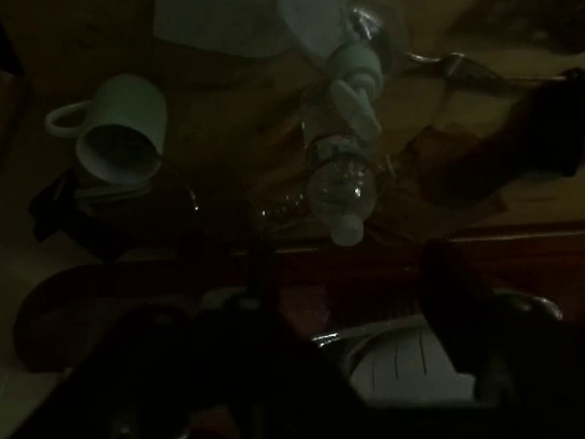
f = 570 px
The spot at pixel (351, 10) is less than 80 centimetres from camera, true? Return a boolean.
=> True
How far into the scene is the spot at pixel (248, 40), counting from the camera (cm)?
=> 55.1
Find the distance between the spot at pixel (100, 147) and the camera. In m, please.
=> 0.550
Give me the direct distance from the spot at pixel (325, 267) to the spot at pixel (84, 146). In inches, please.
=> 11.3
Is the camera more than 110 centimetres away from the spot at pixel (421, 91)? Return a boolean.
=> False
